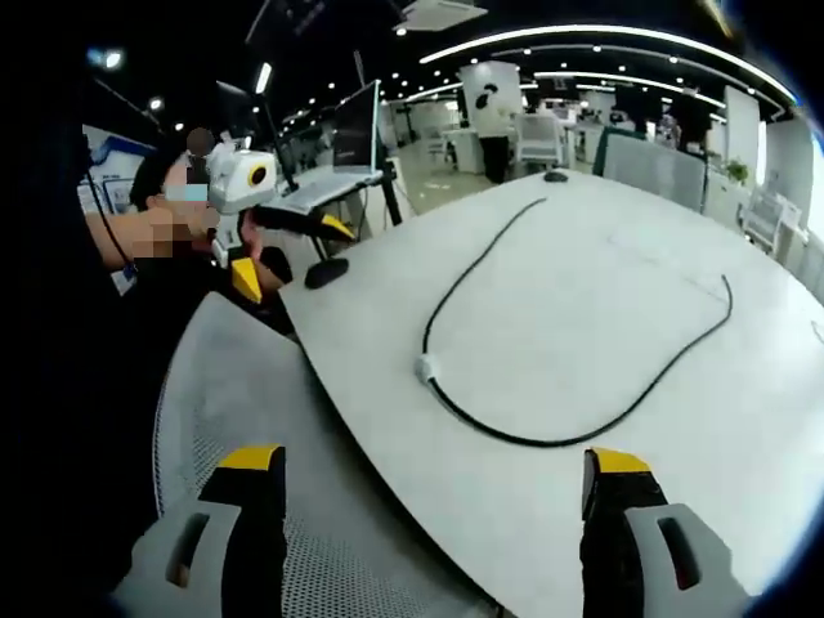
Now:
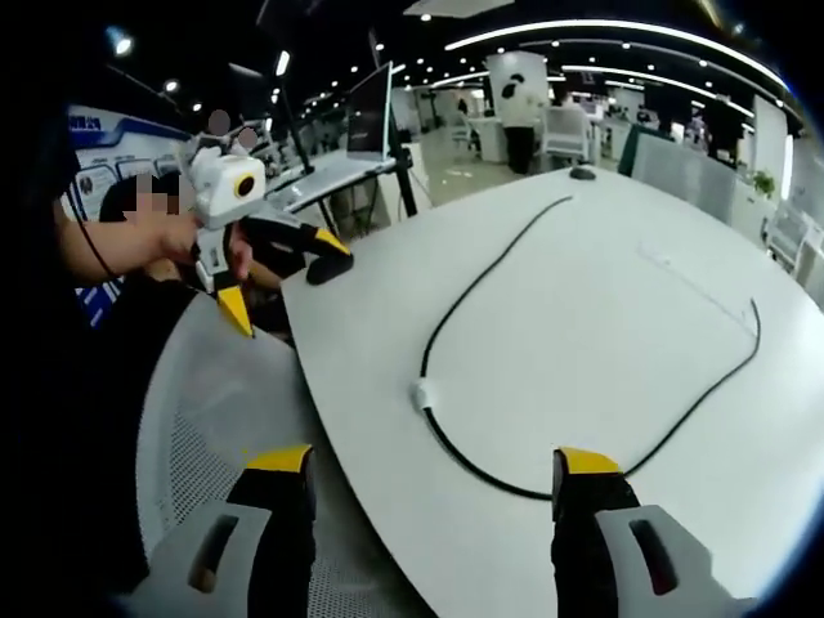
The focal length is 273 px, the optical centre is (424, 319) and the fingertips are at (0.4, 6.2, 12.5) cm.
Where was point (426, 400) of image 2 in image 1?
[430, 372]
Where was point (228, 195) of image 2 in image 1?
[242, 183]
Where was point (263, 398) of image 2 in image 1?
[275, 387]
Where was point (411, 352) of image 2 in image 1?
[411, 334]
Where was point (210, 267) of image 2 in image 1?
[225, 243]
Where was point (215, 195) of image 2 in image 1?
[230, 183]
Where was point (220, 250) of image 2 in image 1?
[235, 232]
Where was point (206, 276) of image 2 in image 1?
[221, 251]
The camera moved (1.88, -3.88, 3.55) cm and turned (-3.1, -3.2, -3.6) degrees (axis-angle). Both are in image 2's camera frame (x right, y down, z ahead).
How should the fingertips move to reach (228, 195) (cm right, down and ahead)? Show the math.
In image 1: (242, 183)
Lens distortion: too large to triangulate
Depth ≈ 18.9 cm
Right of the camera ≈ -18.6 cm
Down from the camera ≈ -11.8 cm
From the fingertips = (right, down, depth) - fingertips = (-18.6, -11.8, 18.9) - (0.4, 6.2, 12.5) = (-19.0, -18.0, 6.4) cm
Between the fingers? no
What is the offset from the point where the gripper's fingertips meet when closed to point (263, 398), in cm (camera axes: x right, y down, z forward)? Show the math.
In image 1: (275, 387)
Lens distortion: too large to triangulate
Depth ≈ 26.9 cm
Right of the camera ≈ -18.8 cm
Down from the camera ≈ 9.2 cm
From the fingertips = (right, down, depth) - fingertips = (-18.8, 9.2, 26.9) - (0.4, 6.2, 12.5) = (-19.2, 3.0, 14.4) cm
Between the fingers? no
